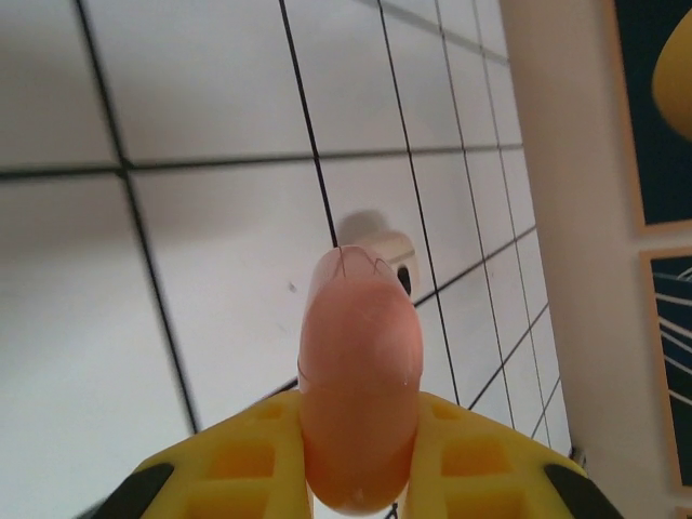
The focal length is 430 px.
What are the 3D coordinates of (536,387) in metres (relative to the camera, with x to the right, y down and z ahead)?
(0.215, 0.140, 0.473)

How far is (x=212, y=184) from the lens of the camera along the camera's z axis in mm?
170

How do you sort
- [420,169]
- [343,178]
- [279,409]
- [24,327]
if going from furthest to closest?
[420,169], [343,178], [24,327], [279,409]

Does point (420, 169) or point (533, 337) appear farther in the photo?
point (533, 337)

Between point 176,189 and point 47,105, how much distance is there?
0.05 m

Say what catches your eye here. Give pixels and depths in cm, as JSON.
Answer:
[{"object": "coral-pink case", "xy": [359, 400], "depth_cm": 6.7}]

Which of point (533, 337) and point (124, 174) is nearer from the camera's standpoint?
point (124, 174)

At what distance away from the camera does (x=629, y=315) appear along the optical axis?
553 mm

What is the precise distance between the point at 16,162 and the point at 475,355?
32.3 centimetres

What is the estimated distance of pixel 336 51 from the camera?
0.24 m

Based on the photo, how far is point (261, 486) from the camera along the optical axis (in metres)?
0.06

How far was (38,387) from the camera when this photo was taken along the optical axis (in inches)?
4.66

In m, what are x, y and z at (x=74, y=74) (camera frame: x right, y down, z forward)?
(-0.085, -0.059, 0.133)

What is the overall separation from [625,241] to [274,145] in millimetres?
518

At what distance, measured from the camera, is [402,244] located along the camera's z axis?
0.767 feet

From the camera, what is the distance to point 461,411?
8.0cm

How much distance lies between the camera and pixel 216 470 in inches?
2.57

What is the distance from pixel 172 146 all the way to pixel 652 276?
1.927 feet
